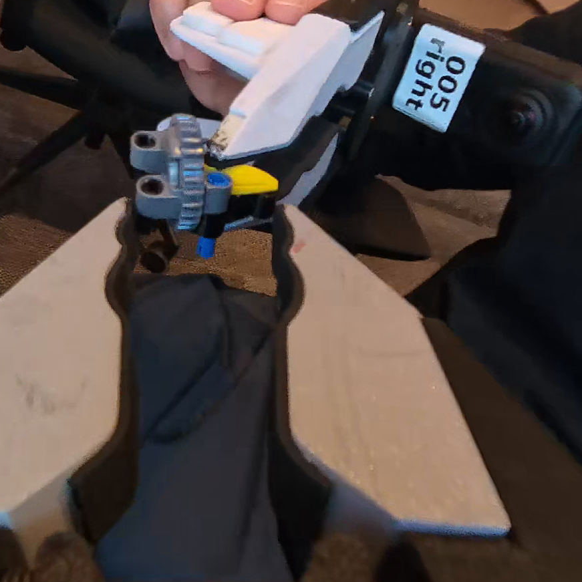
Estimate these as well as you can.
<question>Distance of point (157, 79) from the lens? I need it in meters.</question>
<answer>about 0.821 m</answer>
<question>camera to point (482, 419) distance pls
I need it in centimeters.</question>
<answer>about 8.2 cm</answer>
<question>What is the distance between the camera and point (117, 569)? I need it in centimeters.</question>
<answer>about 27.9 cm</answer>
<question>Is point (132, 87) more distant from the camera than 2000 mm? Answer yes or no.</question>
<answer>no</answer>
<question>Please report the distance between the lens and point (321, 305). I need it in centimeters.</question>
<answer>about 9.9 cm</answer>
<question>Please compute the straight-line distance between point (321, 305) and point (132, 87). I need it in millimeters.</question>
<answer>about 827 mm</answer>
